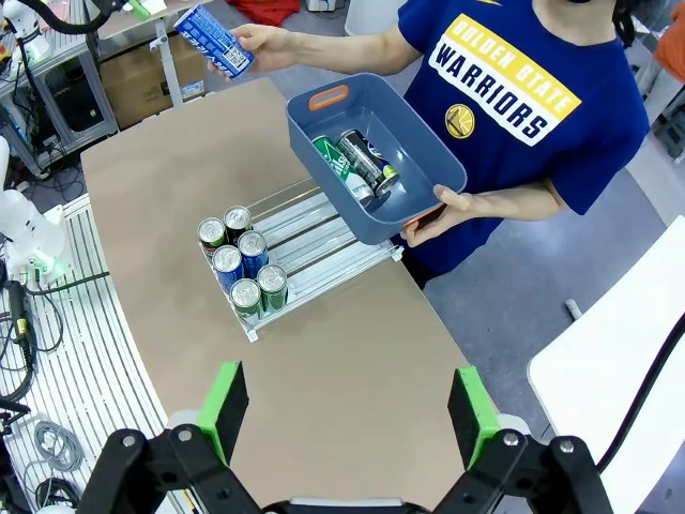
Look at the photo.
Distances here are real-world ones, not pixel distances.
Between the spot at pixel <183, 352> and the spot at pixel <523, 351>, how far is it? 164.1 cm
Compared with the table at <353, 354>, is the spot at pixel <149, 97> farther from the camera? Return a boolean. true
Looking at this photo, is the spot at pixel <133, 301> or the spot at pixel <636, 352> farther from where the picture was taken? the spot at pixel <636, 352>
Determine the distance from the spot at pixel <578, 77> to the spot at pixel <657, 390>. 95.9 cm
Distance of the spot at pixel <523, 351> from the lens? 176.3 cm
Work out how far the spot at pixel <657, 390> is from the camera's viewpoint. 82.9 cm
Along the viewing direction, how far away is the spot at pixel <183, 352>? 71.9 cm
